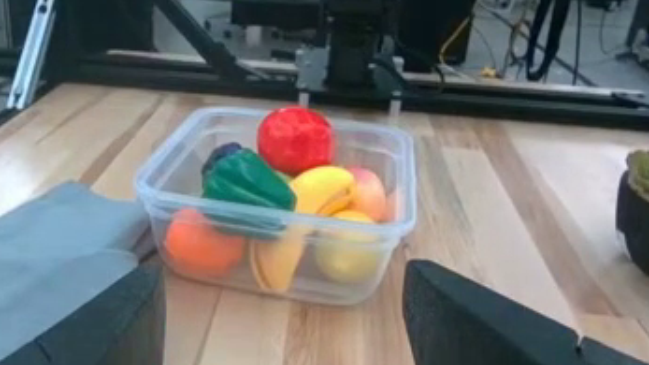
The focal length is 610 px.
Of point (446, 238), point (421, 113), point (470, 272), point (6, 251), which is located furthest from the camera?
point (421, 113)

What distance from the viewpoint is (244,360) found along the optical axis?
327 mm

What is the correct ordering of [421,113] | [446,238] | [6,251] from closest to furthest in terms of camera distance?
[6,251] < [446,238] < [421,113]

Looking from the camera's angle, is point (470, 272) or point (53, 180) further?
point (53, 180)

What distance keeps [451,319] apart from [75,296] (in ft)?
0.864

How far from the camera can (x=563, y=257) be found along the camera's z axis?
47.2 centimetres

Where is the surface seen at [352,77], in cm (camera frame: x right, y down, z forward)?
(3.0, -12.4, 73.3)

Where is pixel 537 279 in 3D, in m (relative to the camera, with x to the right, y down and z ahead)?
(0.142, 0.066, 0.438)

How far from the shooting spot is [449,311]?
9.1 cm

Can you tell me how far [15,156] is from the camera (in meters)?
0.525

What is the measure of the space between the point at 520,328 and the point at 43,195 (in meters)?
0.440

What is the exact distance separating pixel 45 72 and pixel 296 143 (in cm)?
44.9

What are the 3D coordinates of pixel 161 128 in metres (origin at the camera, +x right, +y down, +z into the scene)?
(-0.171, -0.057, 0.620)

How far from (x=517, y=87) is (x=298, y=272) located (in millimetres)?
554

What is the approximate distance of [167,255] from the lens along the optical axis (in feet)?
1.242

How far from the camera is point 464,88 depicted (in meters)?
0.798

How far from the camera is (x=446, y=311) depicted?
0.301ft

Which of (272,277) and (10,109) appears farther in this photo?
(10,109)

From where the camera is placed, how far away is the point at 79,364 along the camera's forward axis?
6.4 cm

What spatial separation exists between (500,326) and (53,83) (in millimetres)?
750

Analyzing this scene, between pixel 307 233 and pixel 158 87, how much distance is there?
18.62 inches

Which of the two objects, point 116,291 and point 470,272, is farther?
point 470,272

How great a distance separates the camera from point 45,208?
16.82 inches
